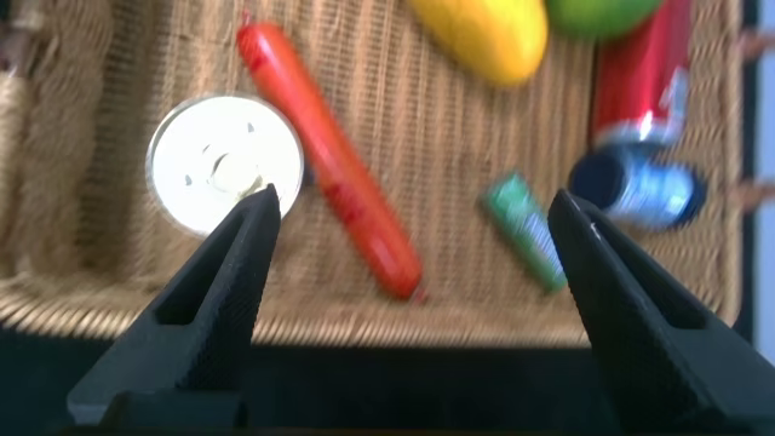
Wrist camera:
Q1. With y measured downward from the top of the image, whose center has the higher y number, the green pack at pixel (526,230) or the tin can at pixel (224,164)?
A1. the green pack

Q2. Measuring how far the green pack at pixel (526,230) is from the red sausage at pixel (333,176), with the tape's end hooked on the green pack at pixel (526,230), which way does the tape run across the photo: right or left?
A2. left

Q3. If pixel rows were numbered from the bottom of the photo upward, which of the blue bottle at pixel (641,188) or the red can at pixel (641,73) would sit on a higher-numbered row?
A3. the red can

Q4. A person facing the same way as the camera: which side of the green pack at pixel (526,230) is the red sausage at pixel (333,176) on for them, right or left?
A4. left

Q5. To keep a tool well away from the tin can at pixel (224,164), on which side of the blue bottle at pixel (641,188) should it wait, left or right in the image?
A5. right

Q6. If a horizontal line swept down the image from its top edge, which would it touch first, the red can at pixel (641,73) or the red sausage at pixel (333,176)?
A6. the red can

